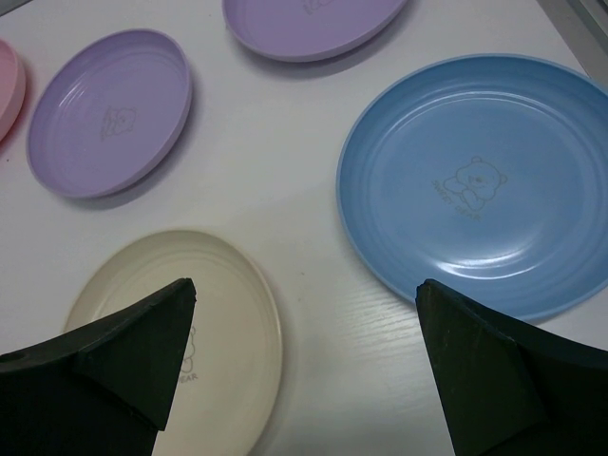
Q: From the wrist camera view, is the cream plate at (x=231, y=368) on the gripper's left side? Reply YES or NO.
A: YES
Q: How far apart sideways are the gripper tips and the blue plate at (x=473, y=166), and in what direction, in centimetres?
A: 12.5 cm to the right
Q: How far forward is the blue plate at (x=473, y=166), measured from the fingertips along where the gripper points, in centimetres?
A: 13.6 cm
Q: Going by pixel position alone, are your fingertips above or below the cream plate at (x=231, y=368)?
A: above
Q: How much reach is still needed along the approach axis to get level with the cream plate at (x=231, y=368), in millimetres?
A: 26 mm
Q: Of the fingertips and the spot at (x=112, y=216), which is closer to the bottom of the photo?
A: the fingertips
